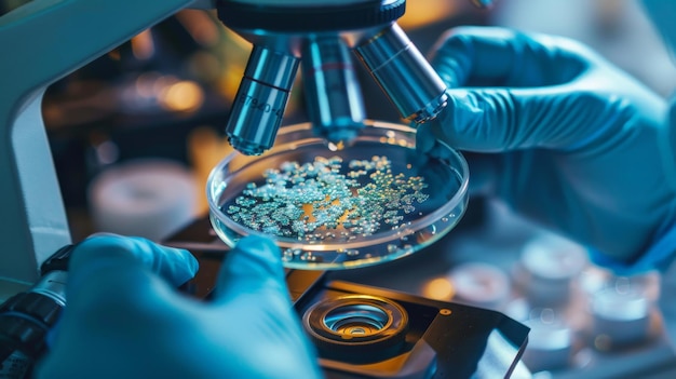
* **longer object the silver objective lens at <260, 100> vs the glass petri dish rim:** glass petri dish rim
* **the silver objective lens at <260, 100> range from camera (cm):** 32.8
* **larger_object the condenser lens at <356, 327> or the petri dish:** petri dish
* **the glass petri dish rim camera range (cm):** 32.8
